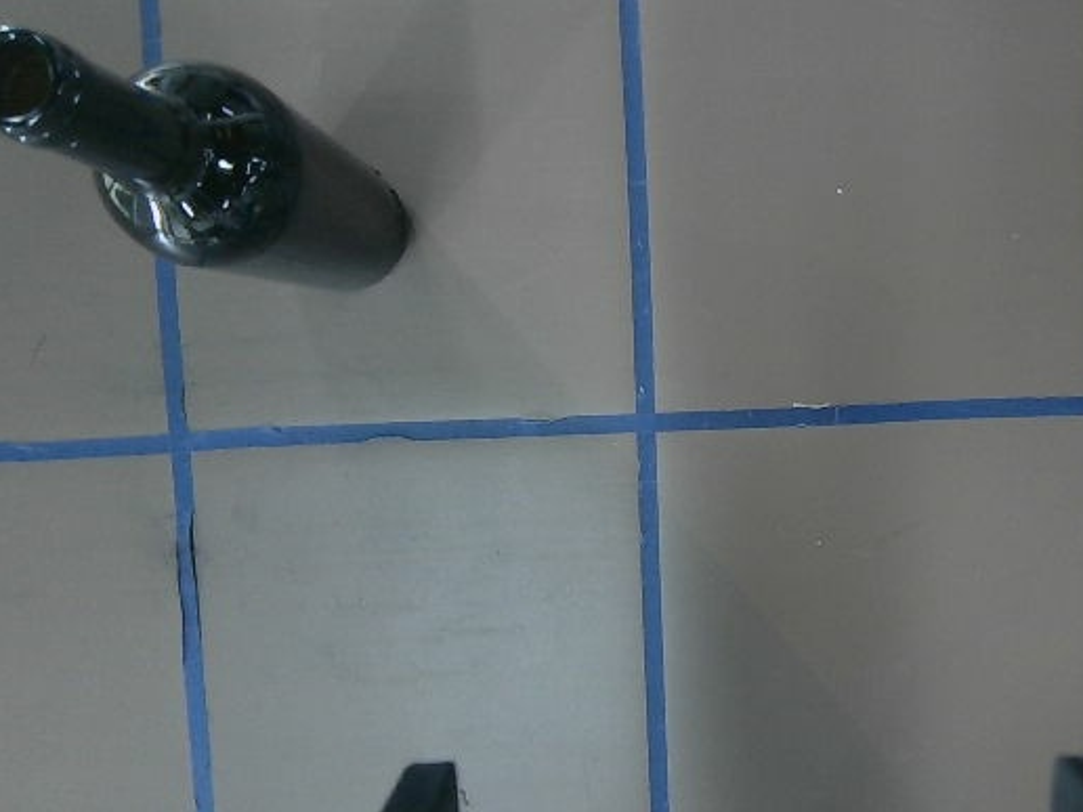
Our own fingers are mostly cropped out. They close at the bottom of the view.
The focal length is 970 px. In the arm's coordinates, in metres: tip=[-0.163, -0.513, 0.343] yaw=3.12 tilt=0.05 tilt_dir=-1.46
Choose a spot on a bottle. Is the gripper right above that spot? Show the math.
Bottle: at (213, 173)
Going straight down, the gripper lands at: (702, 508)
Gap right in the picture ≈ -0.164 m
Gap up in the picture ≈ 0.136 m
Picture right, in the arm's axes = (cos(yaw), sin(yaw)) = (cos(3.12), sin(3.12)) = (-1.000, 0.022)
Picture up, in the arm's axes = (-sin(yaw), cos(yaw)) = (-0.022, -1.000)
Move = gap right × picture right + gap up × picture up = -0.164 × (-1.000, 0.022) + 0.136 × (-0.022, -1.000) = (0.161, -0.140) m
Target = tip + move = (-0.163, -0.513) + (0.161, -0.140) = (-0.002, -0.653) m
Length of the move = √(0.161² + (-0.140)²) = 0.213 m
Lined up (within 0.02 m)? 0.213 ≥ 0.02, so no
